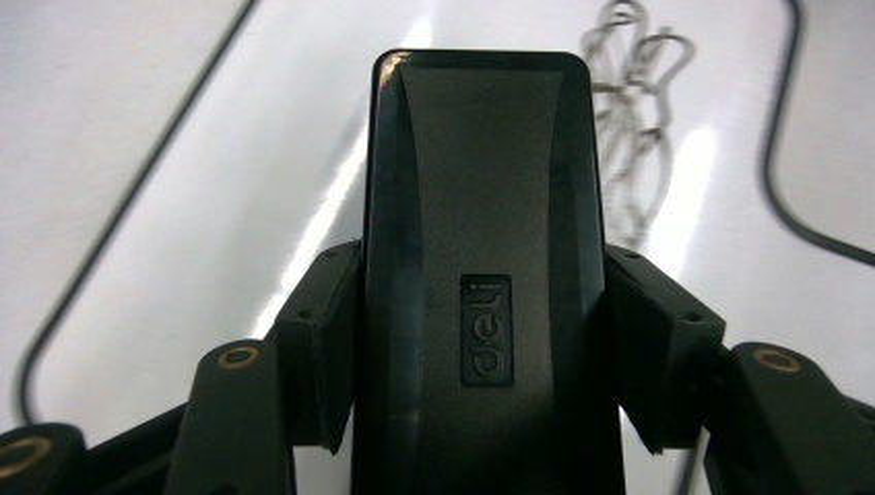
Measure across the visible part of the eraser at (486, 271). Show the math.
Real span: about 4.2 cm
Edges: (366, 271), (601, 271)
Span in pixels = 601 - 366 = 235 px
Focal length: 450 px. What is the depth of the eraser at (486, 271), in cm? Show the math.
Depth = focal length * real span / span in pixels = 450 * 4.2 / 235 = 8.0 cm
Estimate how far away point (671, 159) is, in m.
0.126
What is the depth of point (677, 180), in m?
0.124
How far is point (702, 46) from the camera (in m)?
0.135
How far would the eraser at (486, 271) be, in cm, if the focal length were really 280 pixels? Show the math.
Depth = focal length * real span / span in pixels = 280 * 4.2 / 235 = 5.0 cm
